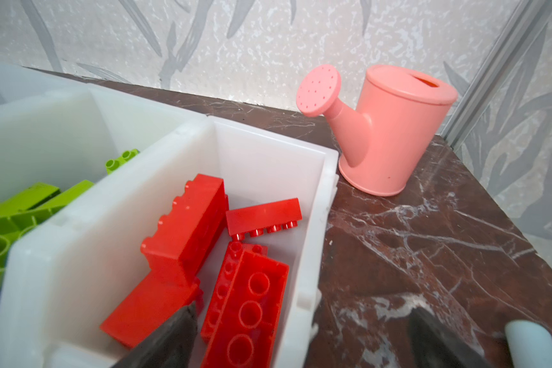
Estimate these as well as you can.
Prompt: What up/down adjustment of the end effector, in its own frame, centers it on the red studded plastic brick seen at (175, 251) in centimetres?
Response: up 1.0 centimetres

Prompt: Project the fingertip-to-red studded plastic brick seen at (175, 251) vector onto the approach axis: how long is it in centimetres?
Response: roughly 2.9 centimetres

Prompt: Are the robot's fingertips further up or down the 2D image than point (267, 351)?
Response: up

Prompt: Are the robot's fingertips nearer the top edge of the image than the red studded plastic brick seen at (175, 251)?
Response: no

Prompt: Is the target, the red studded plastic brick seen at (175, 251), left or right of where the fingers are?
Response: left

